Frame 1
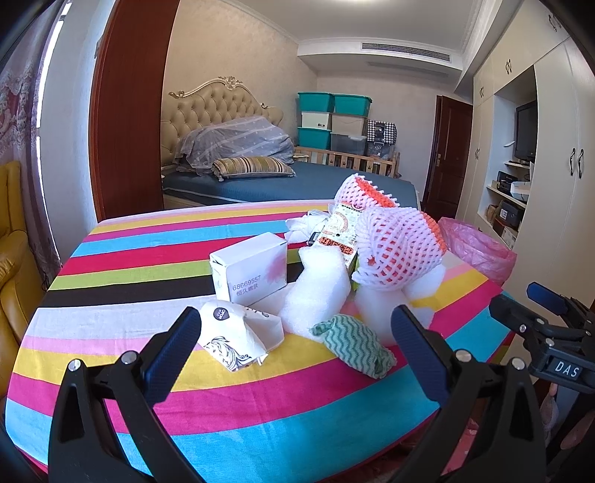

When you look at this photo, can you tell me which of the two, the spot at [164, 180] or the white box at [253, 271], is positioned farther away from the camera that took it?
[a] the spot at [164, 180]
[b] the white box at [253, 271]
a
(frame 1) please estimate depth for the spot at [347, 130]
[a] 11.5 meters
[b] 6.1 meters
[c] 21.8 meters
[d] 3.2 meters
d
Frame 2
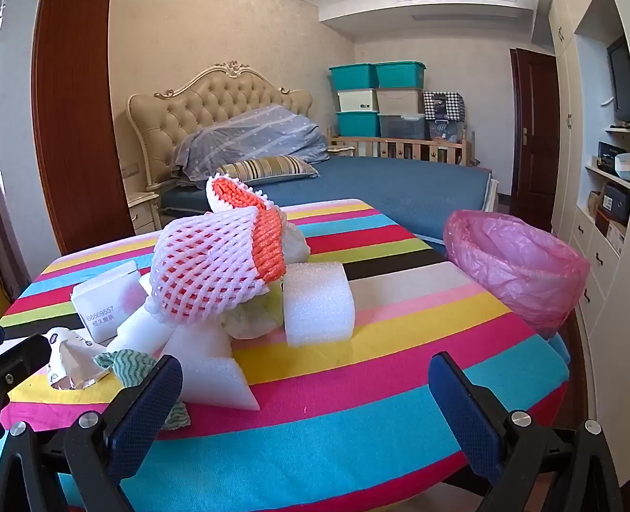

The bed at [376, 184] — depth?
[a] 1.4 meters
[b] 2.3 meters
a
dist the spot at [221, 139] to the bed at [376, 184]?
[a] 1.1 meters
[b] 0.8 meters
a
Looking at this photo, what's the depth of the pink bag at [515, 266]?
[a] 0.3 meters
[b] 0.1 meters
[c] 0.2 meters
a
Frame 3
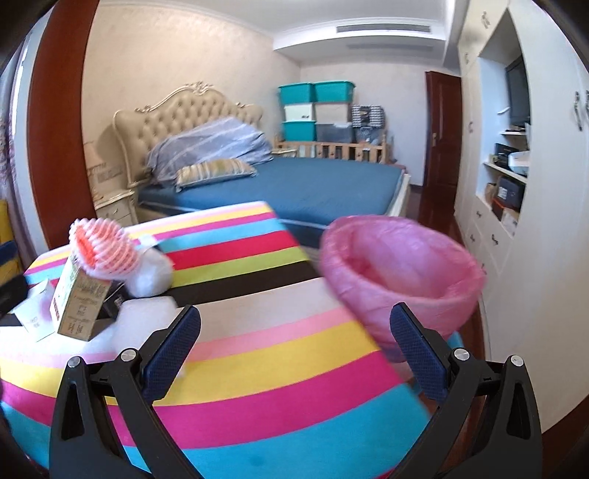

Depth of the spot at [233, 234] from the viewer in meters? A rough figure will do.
0.4 meters.
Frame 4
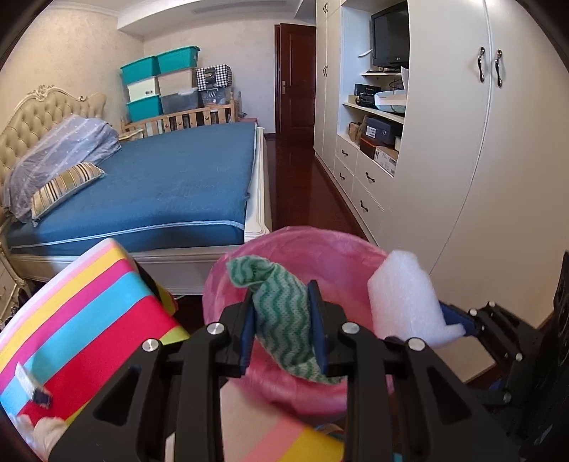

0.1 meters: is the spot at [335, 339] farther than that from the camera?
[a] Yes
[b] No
b
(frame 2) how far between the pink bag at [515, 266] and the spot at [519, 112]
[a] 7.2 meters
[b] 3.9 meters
b
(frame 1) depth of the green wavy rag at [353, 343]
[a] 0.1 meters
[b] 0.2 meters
b
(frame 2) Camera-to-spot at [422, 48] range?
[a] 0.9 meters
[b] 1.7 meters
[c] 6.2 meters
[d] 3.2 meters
d
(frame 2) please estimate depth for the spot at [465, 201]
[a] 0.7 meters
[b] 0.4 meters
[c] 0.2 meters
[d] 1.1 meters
d
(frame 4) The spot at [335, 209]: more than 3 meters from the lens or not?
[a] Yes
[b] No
b
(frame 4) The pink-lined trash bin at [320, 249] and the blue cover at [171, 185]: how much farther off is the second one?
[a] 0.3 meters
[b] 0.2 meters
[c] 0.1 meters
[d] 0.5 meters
d
